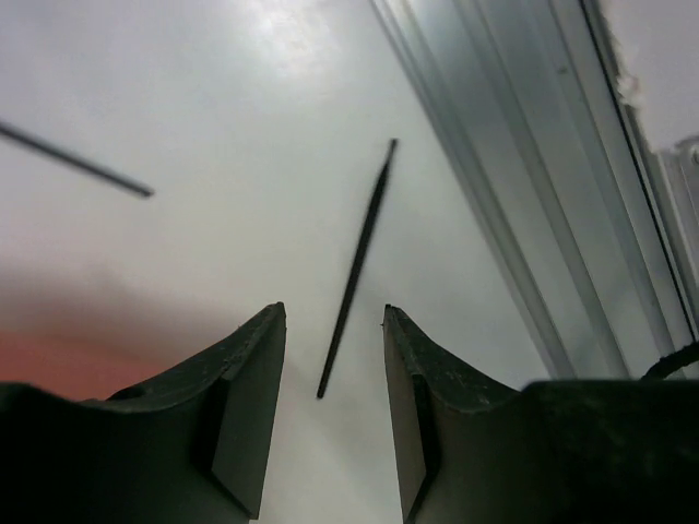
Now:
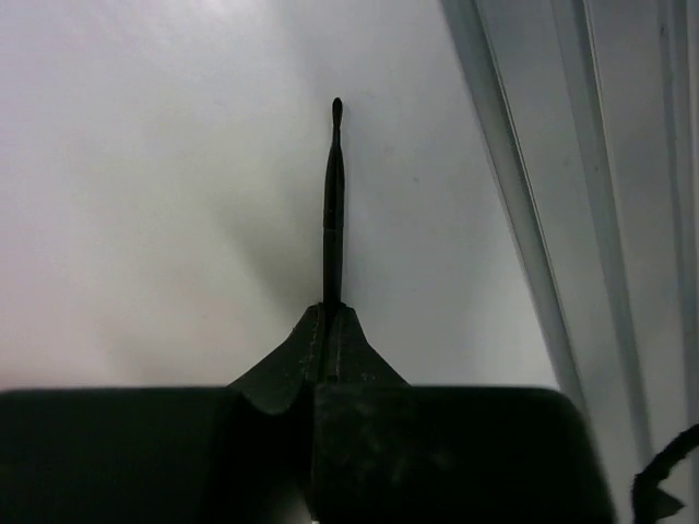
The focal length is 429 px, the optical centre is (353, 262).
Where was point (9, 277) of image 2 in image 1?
[155, 234]
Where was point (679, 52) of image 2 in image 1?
[553, 81]
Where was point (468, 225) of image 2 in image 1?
[432, 198]
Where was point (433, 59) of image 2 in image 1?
[396, 94]
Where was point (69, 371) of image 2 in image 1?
[179, 303]
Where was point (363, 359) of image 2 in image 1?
on the gripper
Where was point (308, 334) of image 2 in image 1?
on the gripper
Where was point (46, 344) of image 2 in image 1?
[168, 281]
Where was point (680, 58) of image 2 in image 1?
[555, 84]
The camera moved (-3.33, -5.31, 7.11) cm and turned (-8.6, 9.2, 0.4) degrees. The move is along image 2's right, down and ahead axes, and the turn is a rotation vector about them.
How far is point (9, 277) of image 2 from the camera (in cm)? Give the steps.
Match in image 1: (155, 234)
Lens distortion: small
Without the rotation = (155, 234) rotated by (8.6, -9.2, -0.4) degrees = (57, 164)
Parallax in y = 164 - 277 = -113 px
Pixels from centre = 164 - 262 = -98 px
Depth = (focal length × move down - pixels from centre × move ahead) / parallax = (429 × (-5.31) - (-98) × 7.11) / (-113) = (-2277.99 - (-696.78)) / (-113) = -1581.21 / (-113) = 14.0 cm
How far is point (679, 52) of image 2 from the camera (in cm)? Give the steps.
Match in image 1: (553, 81)
Lens distortion: small
Without the rotation = (553, 81) rotated by (8.6, -9.2, -0.4) degrees = (485, 12)
Parallax in x = 485 - 679 = -194 px
Pixels from centre = 485 - 353 = 132 px
Depth = (focal length × move right - pixels from centre × move ahead) / parallax = (429 × (-3.33) - 132 × 7.11) / (-194) = (-1428.57 - 938.52) / (-194) = -2367.09 / (-194) = 12.2 cm
